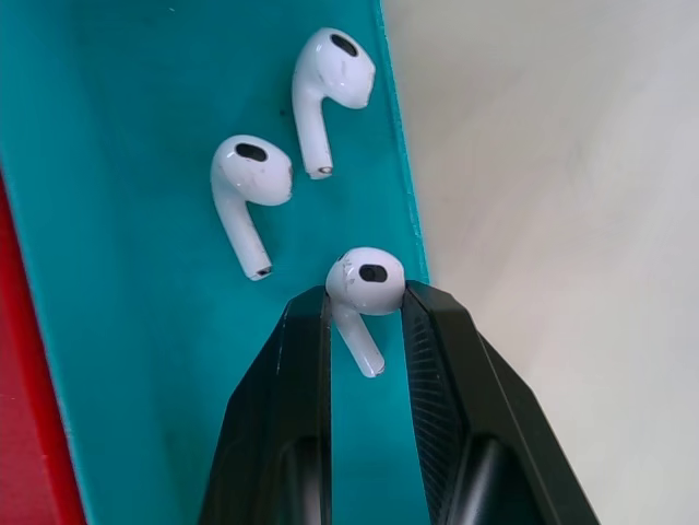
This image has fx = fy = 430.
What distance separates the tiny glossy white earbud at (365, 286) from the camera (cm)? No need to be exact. The camera is 9 centimeters from the tiny glossy white earbud at (365, 286).
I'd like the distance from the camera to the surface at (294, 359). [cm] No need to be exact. Roughly 7 centimeters.
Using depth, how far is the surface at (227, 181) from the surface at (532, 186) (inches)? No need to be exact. Close to 4 inches.
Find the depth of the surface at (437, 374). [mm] I'd say 68 millimeters.
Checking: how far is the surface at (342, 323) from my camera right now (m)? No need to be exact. It's roughly 0.10 meters from the lens.
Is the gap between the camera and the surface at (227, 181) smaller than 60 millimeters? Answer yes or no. no
